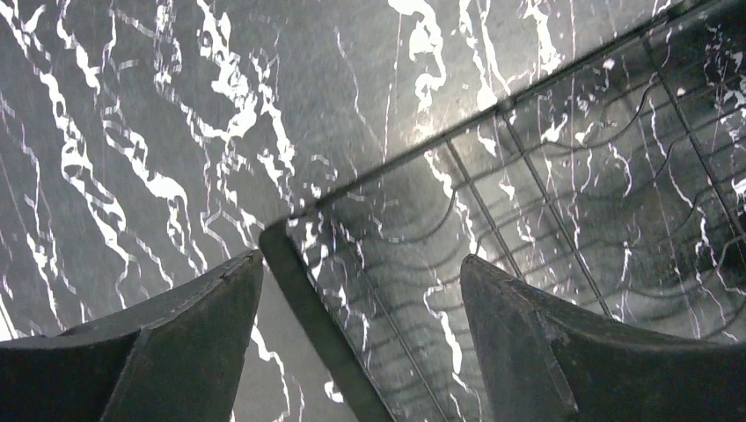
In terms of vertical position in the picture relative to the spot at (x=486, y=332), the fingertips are further up.
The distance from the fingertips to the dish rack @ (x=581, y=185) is 187 mm.
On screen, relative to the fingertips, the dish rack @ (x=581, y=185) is higher.
